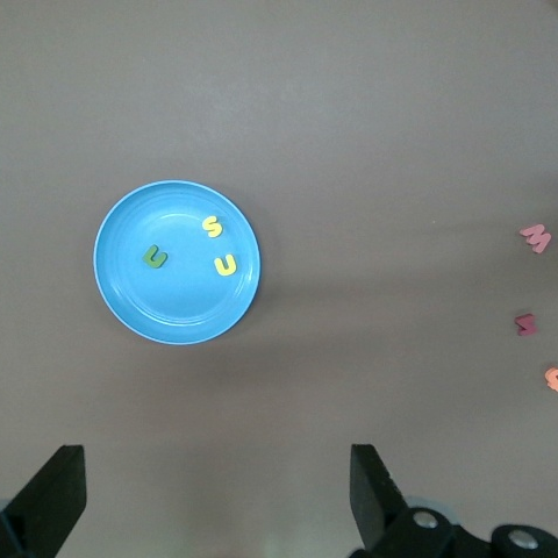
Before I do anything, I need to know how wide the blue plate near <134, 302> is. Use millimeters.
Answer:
It measures about 199mm.
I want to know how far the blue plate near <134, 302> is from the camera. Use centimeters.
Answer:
Depth: 55.8cm.
